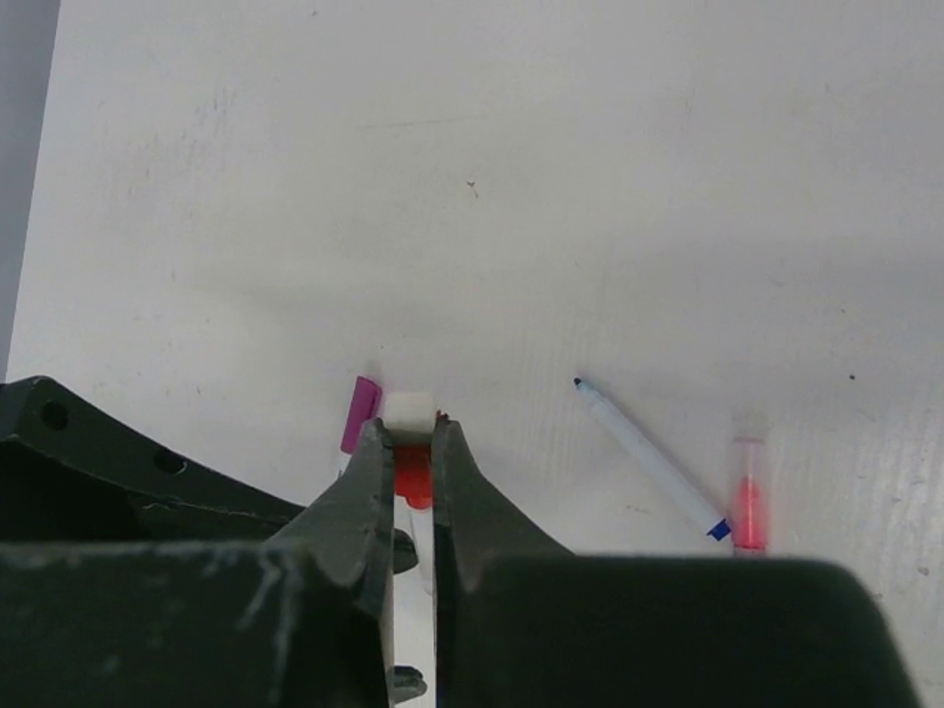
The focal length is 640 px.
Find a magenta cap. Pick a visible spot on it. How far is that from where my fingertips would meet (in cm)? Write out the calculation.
Where the fingertips would meet: pixel (417, 436), depth ≈ 14.9 cm
Magenta cap: pixel (368, 391), depth ≈ 34.3 cm
Forward = object depth - fingertip depth = 34.3 - 14.9 = 19.4 cm
Right of the fingertips ≈ -2.8 cm
Down from the fingertips ≈ -0.1 cm
Straight-line distance = sqrt(forward^2 + right^2 + down^2) = sqrt(19.4^2 + (-2.8)^2 + (-0.1)^2) = 19.6 cm
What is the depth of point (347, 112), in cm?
37.8
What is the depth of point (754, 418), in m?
0.25
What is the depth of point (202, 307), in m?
0.44
